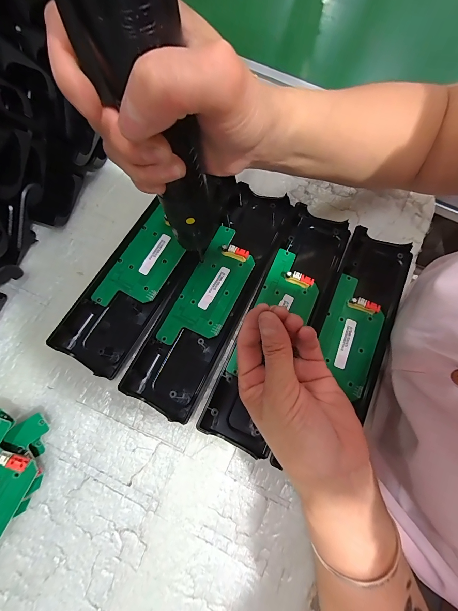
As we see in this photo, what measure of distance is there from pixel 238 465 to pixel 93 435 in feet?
0.438

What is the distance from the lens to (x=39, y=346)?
0.866ft

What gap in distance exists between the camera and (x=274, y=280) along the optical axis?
276mm

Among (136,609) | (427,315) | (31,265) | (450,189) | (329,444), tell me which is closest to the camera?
(329,444)

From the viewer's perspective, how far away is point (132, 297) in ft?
0.880

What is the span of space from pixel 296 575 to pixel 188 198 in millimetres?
357

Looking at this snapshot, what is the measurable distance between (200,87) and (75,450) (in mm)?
285

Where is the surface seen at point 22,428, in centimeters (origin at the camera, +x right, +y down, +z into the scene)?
(-17.7, 10.5, 23.0)

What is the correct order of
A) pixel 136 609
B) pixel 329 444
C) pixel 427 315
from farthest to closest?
pixel 136 609 > pixel 427 315 > pixel 329 444

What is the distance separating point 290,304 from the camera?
0.269 metres

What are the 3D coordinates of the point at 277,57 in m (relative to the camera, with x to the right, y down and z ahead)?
(0.141, -0.716, 0.777)

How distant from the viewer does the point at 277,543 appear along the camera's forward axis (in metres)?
0.225

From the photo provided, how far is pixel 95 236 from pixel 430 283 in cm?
31.5

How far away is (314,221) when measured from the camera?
30.4cm

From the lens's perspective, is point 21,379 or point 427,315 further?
point 21,379

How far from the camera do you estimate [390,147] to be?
0.214 metres

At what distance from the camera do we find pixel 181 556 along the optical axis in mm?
222

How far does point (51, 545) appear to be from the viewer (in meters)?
0.223

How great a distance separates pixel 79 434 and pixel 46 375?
0.214ft

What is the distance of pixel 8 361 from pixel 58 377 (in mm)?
53

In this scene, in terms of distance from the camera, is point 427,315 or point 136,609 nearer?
point 427,315

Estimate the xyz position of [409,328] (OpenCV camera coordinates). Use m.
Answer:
(0.133, 0.017, 0.198)

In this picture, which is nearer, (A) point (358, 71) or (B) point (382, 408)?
(B) point (382, 408)
